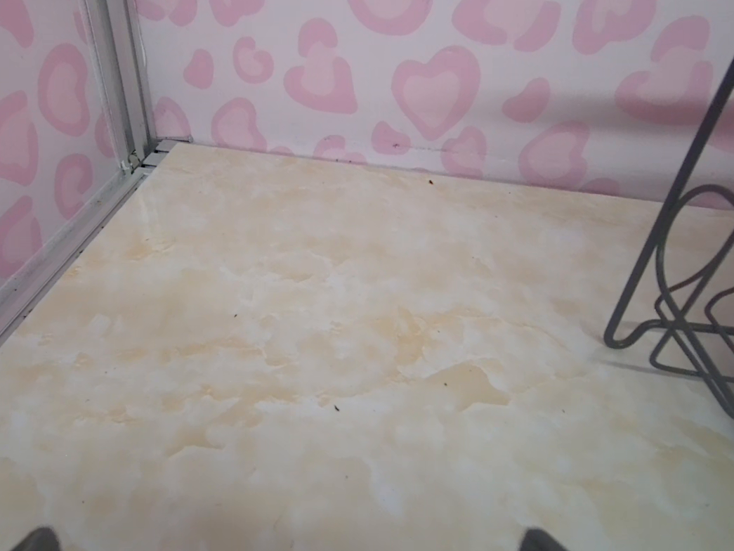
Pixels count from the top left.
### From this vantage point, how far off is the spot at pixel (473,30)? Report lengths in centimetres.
41.1

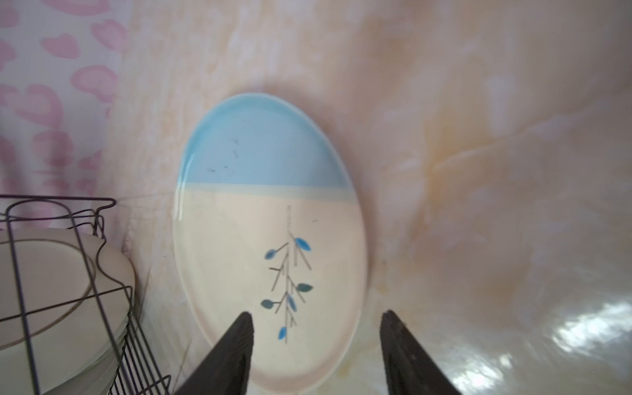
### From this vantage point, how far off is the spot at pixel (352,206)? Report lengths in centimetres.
13.0

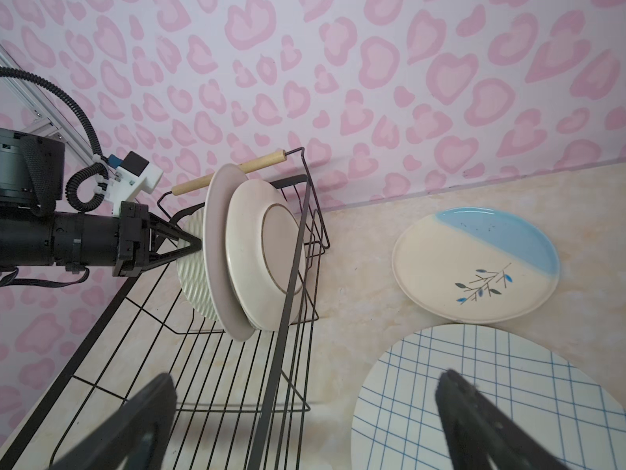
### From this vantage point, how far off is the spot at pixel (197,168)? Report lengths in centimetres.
69.2

